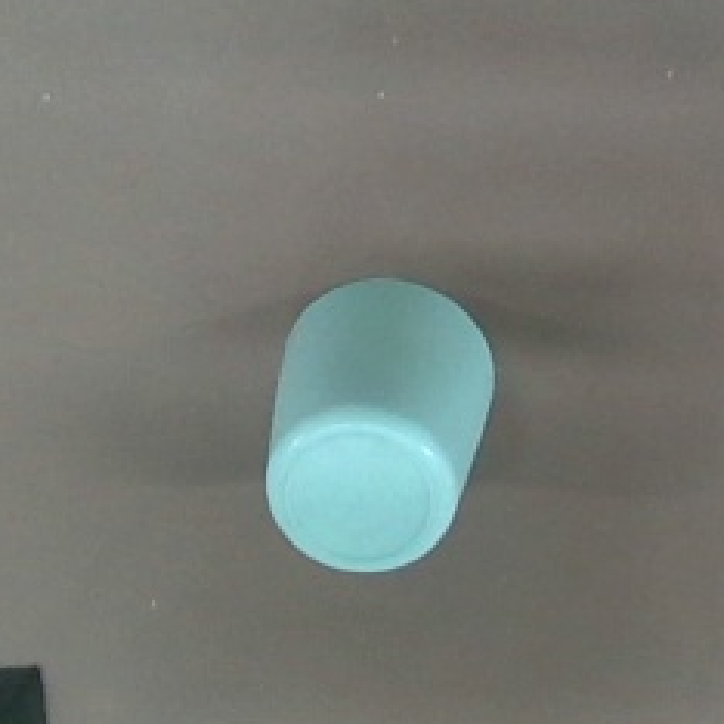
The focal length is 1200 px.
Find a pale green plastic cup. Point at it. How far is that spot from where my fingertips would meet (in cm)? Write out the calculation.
Where the fingertips would meet: pixel (411, 703), depth ~ 16.4 cm
Pale green plastic cup: pixel (379, 428), depth ~ 34.5 cm
Forward = object depth - fingertip depth = 34.5 - 16.4 = 18.1 cm
Right of the fingertips ~ -2.1 cm
Down from the fingertips ~ -1.4 cm
Distance = sqrt(forward**2 + right**2 + down**2) = sqrt(18.1**2 + (-2.1)**2 + (-1.4)**2) = 18.3 cm
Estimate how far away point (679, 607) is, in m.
0.459
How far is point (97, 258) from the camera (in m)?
0.414
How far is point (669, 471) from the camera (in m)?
0.439
